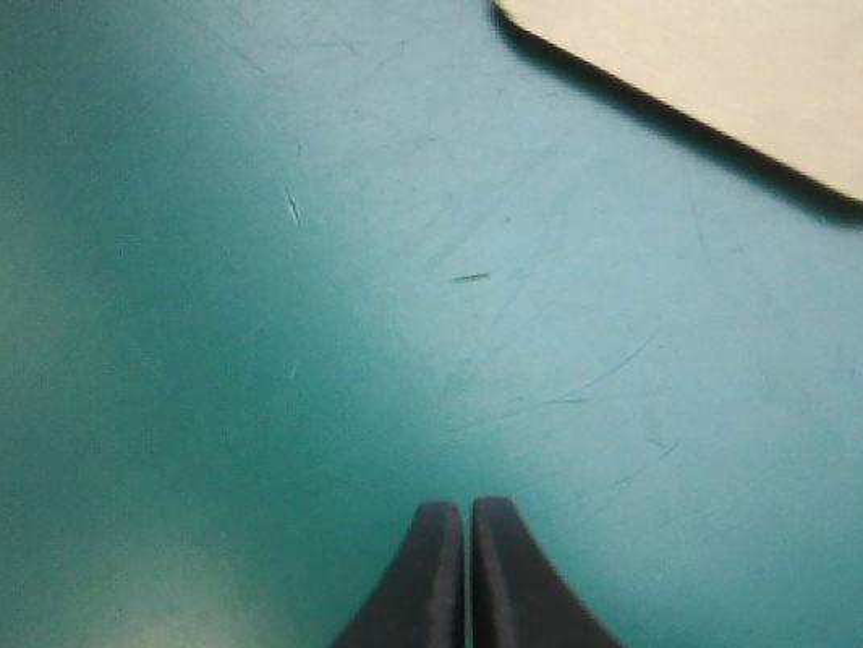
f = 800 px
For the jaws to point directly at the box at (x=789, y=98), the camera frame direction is up.
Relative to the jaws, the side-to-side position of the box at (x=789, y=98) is nine centimetres right.
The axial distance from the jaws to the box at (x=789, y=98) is thirteen centimetres.
